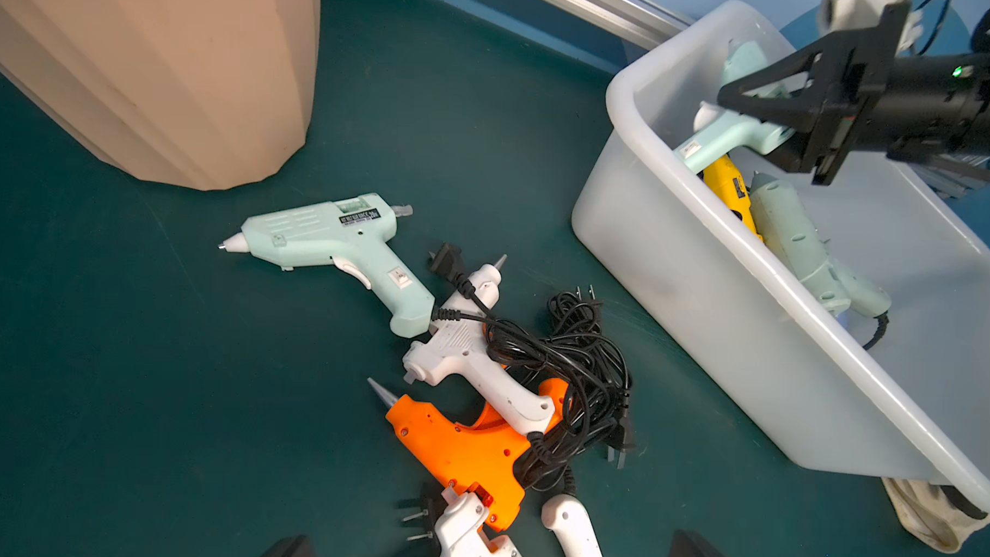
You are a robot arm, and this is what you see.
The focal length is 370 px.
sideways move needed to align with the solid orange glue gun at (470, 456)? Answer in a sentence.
To be in line with the solid orange glue gun at (470, 456), the fingertips should slide 15 millimetres left.
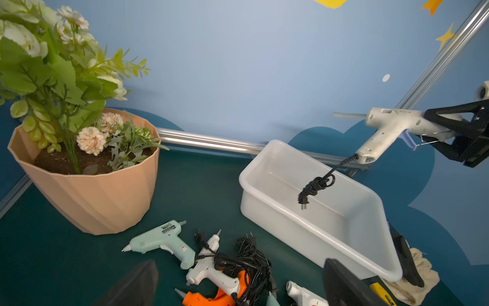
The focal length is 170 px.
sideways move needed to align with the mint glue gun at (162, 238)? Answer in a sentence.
To be in line with the mint glue gun at (162, 238), the fingertips should slide 159 millimetres left.
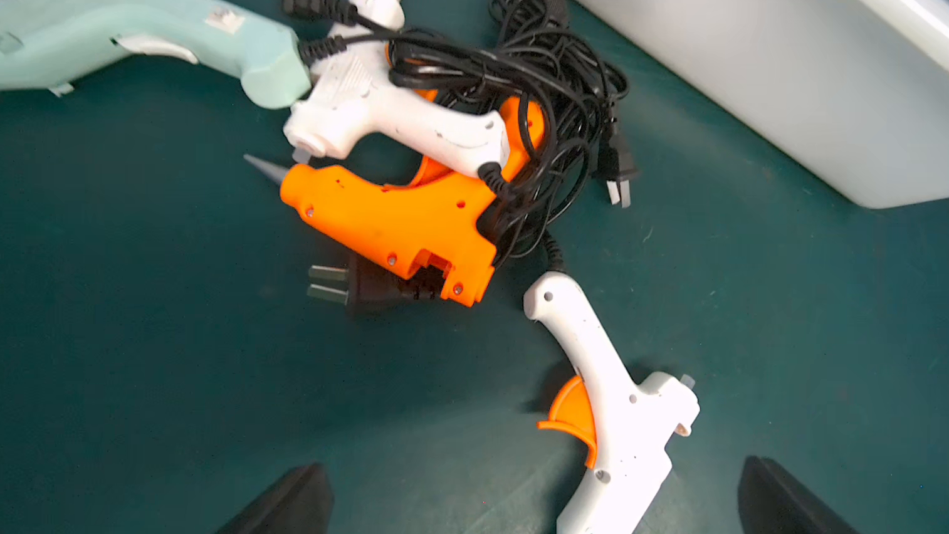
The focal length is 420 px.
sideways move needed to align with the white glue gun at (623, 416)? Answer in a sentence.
To be in line with the white glue gun at (623, 416), the fingertips should slide 40 millimetres right.
